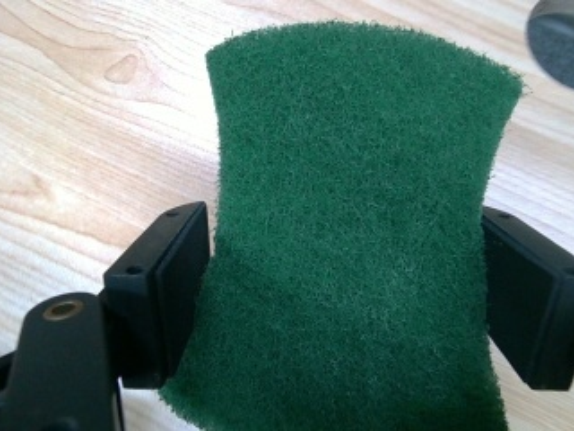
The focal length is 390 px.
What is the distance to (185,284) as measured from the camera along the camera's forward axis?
0.081 m

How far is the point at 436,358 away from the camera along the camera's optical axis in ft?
0.238

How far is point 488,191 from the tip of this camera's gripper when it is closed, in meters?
0.074

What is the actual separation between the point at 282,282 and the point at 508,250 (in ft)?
0.145

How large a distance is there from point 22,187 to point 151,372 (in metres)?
0.126

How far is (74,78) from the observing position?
16.7 cm

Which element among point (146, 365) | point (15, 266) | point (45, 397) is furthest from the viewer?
point (15, 266)

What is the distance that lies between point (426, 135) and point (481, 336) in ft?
0.136

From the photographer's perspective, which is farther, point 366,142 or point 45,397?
point 366,142

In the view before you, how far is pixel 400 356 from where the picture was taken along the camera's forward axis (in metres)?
0.073

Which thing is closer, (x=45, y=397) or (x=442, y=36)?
(x=45, y=397)

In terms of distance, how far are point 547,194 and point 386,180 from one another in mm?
105

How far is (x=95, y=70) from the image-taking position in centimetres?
16.7

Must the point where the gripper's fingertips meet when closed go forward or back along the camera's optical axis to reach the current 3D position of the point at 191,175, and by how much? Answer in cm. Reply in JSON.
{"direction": "forward", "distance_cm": 4.3}

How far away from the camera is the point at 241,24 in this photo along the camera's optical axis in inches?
6.52

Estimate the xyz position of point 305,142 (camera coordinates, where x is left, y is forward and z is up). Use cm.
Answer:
(-0.4, 7.5, 1.4)

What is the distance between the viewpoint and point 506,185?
14.5 centimetres

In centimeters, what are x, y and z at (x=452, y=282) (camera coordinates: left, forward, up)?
(-3.3, 7.5, -1.3)

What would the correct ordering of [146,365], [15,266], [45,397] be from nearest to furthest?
[45,397], [146,365], [15,266]

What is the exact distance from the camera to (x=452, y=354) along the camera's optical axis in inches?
2.87

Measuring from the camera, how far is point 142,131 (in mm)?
160

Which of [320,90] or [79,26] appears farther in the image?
[79,26]

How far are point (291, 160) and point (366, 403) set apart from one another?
0.048m

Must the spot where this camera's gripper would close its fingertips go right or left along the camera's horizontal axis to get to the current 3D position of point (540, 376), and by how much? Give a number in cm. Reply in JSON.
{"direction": "right", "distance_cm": 3.2}

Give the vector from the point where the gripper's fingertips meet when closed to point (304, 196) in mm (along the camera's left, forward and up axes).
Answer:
(10, -37, 10)

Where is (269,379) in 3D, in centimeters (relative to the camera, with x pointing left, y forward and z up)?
(0.3, 7.5, -3.1)

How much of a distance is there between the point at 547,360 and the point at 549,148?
0.110 m
